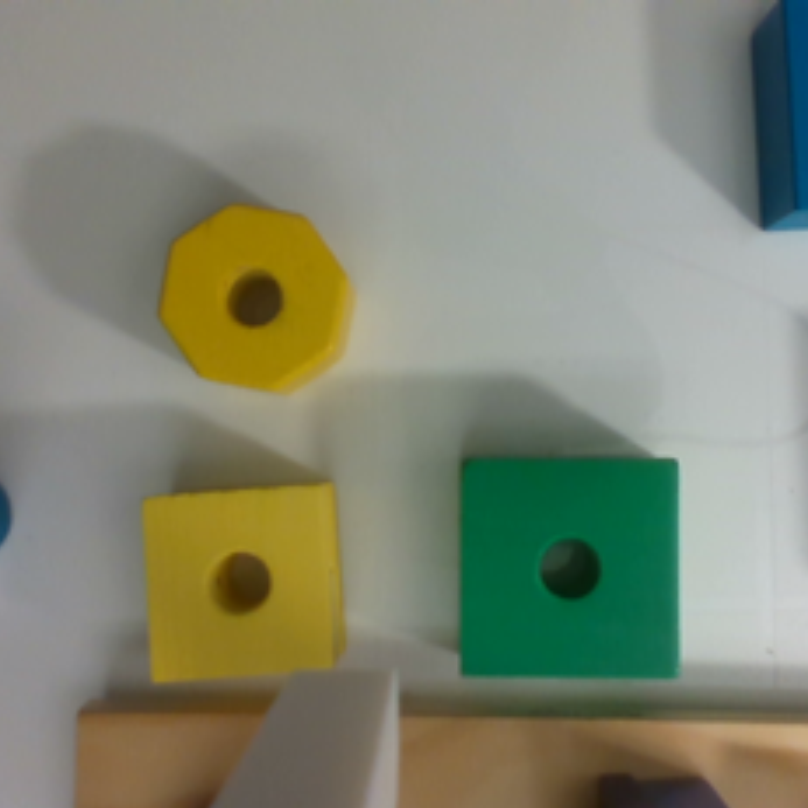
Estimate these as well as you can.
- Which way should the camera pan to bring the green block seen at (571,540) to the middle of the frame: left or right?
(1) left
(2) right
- (2) right
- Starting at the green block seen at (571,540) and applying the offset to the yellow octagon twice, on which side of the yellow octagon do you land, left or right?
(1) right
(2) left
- (2) left
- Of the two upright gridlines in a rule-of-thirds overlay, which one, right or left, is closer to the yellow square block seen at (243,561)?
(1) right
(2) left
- (2) left
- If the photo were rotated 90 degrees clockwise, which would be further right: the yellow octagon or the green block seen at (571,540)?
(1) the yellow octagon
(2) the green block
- (1) the yellow octagon
